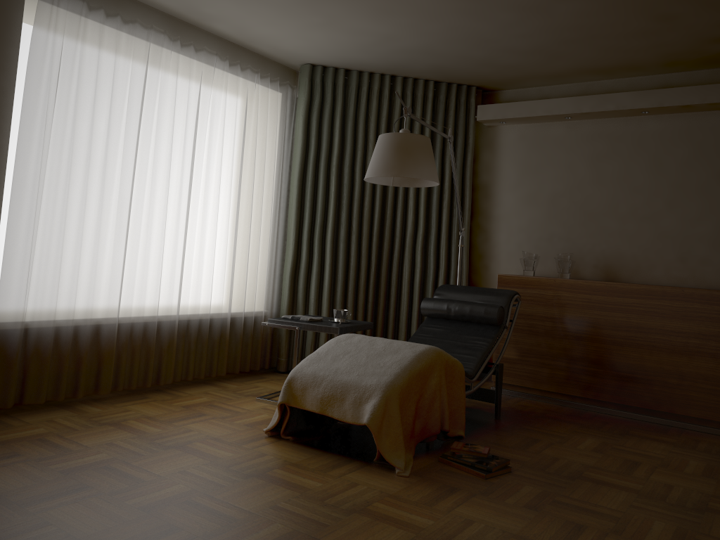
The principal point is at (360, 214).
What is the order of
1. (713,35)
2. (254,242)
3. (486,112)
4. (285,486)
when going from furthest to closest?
(486,112)
(254,242)
(713,35)
(285,486)

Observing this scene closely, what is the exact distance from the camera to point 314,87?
5021 millimetres

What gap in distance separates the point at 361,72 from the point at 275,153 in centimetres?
100

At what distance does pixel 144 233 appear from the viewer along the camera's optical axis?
3917 millimetres

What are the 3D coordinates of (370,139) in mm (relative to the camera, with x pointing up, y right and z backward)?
(611, 84, -5088)

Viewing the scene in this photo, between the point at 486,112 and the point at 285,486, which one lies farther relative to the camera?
the point at 486,112

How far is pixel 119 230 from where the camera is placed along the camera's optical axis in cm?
374

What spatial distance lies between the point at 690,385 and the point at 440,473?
2.11 meters

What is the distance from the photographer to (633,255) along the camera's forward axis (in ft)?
15.3

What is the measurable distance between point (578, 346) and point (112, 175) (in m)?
3.31

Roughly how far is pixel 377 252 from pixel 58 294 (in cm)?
245

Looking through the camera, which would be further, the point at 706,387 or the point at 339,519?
the point at 706,387

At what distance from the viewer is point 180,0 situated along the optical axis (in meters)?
3.89

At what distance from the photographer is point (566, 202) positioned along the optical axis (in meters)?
4.97

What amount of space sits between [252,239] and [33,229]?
1.69 metres

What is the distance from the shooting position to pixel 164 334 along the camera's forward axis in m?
4.02

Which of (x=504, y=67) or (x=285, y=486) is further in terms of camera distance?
(x=504, y=67)

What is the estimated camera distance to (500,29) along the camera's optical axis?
13.1 feet

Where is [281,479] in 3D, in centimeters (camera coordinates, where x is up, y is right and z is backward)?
(-111, -33, -259)

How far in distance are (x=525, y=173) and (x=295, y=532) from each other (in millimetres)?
3752

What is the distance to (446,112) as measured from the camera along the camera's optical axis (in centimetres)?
528

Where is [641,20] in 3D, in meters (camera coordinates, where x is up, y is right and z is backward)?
(1.16, 1.68, -3.71)

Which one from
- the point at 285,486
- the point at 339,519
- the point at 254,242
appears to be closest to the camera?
the point at 339,519
